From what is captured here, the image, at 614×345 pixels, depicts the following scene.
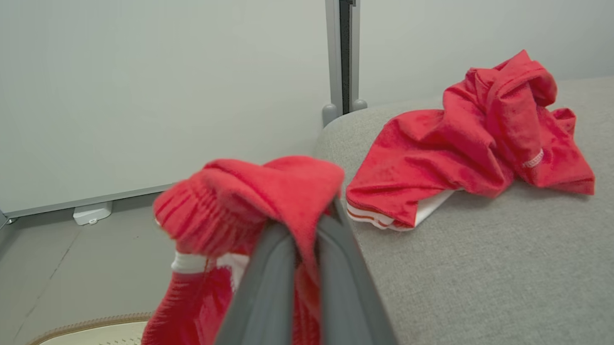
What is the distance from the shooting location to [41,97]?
0.659 m

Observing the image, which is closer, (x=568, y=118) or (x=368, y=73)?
(x=568, y=118)

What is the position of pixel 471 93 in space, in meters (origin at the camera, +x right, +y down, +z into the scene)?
(0.179, -0.087, 0.326)

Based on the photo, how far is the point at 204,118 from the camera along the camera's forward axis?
0.751 meters

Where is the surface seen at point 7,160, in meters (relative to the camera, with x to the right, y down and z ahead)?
(-0.740, -0.030, 0.732)

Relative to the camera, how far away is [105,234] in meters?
0.831

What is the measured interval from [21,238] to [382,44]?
1107mm

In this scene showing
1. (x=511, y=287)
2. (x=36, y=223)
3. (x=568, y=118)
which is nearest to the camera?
(x=511, y=287)

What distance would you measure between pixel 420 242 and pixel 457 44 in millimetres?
655

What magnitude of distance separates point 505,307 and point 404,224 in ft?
0.312

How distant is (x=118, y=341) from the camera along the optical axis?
1.589 feet

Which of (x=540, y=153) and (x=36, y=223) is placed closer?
(x=540, y=153)

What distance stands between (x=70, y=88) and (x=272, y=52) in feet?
1.487

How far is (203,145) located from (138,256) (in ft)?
1.037

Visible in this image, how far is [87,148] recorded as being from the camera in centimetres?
74.7

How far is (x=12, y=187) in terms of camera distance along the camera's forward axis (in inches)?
30.66

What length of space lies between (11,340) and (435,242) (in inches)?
33.21

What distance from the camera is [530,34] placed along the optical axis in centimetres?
74.4

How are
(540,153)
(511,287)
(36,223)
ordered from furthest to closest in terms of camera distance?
1. (36,223)
2. (540,153)
3. (511,287)

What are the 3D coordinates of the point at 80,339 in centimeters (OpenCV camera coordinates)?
(-35.0, 25.8, 46.7)

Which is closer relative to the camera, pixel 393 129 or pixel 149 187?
pixel 393 129

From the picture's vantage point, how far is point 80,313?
0.648 meters

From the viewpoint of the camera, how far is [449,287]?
0.241 m
